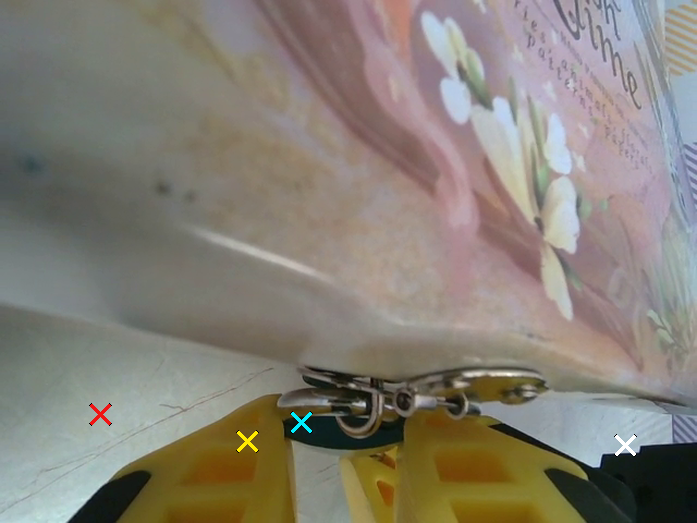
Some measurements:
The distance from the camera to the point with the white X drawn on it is 0.400 meters.
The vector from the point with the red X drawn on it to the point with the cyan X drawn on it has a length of 0.073 meters.
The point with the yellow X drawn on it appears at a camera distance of 0.072 meters.
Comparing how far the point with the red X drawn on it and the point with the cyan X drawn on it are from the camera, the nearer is the point with the cyan X drawn on it.
